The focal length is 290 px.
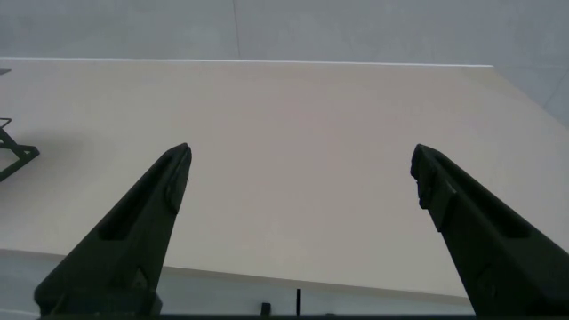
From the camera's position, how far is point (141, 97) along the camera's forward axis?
54.8cm

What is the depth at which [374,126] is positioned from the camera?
18.96 inches

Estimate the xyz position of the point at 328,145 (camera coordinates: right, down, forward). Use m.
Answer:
(0.068, -0.022, 0.438)

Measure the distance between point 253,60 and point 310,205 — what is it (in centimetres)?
51.9

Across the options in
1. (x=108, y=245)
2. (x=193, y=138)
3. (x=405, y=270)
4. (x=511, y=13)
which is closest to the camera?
(x=108, y=245)

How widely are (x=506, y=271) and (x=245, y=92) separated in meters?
0.549

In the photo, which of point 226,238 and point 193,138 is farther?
point 193,138

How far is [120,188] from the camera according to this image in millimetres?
363

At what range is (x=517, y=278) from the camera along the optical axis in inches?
2.57

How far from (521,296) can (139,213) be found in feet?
0.321

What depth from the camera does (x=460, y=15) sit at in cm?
64.1

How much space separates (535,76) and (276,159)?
72.8 cm

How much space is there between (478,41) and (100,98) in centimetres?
82.2

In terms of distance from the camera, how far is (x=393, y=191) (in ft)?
1.186

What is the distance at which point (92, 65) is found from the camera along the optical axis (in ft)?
2.247

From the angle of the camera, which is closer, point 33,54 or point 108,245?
point 108,245

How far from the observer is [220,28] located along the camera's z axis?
2.335 feet

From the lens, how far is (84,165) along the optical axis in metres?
0.393

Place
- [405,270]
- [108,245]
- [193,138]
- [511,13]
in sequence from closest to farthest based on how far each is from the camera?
[108,245]
[405,270]
[193,138]
[511,13]

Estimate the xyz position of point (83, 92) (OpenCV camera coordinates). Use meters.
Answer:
(-0.386, -0.130, 0.558)

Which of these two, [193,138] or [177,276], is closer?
[177,276]

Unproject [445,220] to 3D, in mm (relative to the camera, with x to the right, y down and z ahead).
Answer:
(54, 20, 96)

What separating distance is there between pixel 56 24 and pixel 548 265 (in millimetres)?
1009
